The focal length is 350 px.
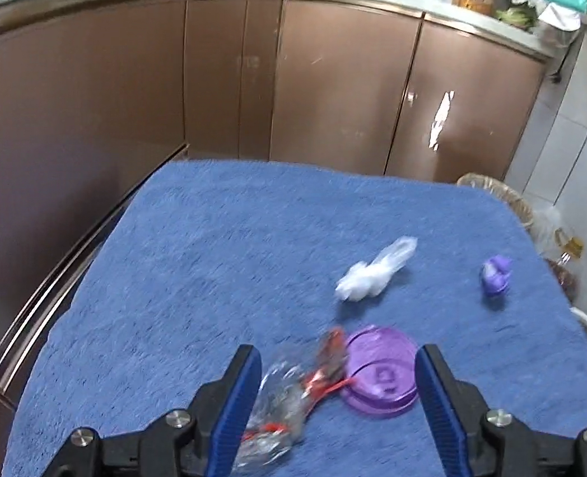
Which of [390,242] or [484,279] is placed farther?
[390,242]

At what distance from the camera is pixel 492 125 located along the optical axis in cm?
102.0

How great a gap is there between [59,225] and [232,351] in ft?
0.97

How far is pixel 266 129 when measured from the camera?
3.947ft

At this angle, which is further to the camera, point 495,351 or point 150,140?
point 150,140

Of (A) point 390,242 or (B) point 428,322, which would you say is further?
(A) point 390,242

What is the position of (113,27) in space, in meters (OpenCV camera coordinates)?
(-0.255, -0.289, 0.360)

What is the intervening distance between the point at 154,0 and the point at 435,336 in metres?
0.60

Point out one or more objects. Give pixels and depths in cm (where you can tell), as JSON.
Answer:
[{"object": "white wad", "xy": [374, 274], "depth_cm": 32.5}, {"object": "small purple wrapper", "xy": [496, 276], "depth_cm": 32.9}, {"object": "purple lid", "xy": [380, 377], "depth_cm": 25.0}, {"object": "blue-covered tabletop", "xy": [209, 276], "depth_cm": 34.8}, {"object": "clear crumpled wrapper", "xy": [282, 405]}]

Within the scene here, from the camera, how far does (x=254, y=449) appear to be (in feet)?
0.67

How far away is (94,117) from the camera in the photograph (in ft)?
1.30

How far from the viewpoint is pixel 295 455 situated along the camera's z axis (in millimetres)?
215

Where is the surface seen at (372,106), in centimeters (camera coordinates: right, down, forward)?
(26.2, -45.9, 110.8)

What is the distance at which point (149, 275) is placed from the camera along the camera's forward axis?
0.34m

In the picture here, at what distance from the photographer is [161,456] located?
0.06 m

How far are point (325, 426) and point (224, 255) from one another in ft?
0.69

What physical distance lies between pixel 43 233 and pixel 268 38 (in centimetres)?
87.5

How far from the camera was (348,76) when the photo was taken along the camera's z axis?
1.06 metres
